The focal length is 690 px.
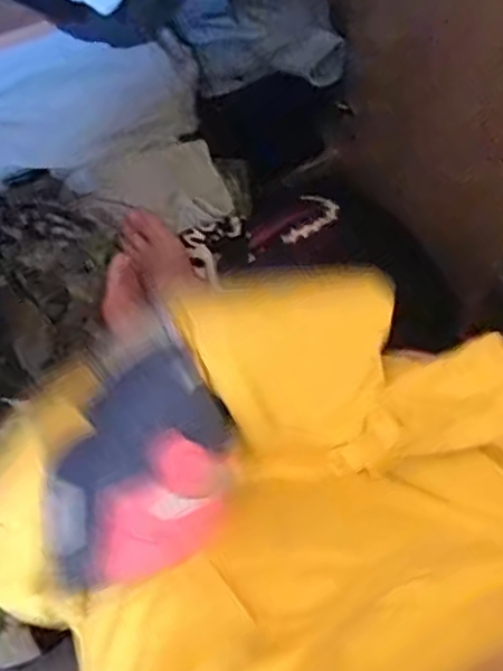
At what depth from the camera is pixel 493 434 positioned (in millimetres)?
424

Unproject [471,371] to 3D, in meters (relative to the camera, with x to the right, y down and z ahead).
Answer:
(0.142, 0.023, 0.444)

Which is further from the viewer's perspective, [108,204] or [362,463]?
[108,204]

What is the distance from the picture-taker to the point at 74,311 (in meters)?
0.90

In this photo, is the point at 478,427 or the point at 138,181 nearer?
the point at 478,427

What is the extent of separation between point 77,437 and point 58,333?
510 mm

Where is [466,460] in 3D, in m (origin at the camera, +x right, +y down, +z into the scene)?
(0.133, 0.077, 0.428)

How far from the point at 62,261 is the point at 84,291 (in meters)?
0.05

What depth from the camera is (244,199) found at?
110.4 centimetres

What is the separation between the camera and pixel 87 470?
43.0 cm

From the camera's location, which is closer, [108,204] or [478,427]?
[478,427]

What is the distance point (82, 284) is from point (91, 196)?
133mm

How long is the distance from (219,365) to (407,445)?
133 mm

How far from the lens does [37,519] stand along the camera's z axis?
430mm

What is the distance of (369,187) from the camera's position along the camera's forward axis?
1.08 metres

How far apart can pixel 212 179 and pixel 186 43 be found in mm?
193

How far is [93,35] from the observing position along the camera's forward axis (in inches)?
31.32

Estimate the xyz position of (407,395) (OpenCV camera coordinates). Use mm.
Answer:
(103, 39, 457)

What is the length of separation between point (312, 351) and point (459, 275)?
0.54m

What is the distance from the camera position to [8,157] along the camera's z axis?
98.9cm

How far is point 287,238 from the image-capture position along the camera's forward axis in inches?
37.03
